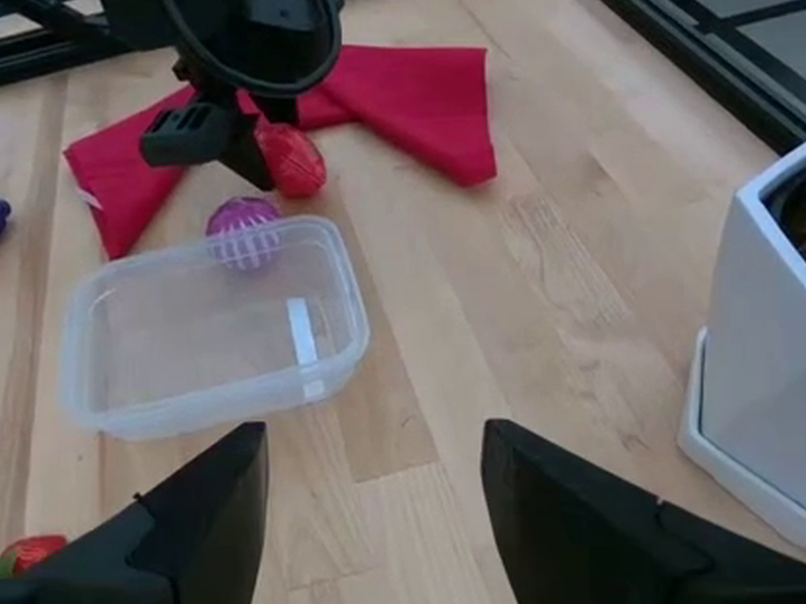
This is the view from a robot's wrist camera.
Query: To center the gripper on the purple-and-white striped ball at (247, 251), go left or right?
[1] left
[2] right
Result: 1
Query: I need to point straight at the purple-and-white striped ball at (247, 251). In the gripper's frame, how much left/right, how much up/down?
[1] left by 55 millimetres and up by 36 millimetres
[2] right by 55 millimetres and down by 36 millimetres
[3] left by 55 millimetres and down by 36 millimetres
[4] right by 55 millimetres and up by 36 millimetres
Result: 3
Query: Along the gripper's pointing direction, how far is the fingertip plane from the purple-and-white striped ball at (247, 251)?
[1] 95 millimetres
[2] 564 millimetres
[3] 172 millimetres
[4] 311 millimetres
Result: 4
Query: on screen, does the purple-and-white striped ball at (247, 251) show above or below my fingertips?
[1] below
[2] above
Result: 2
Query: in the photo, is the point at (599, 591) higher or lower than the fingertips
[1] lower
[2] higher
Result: 1
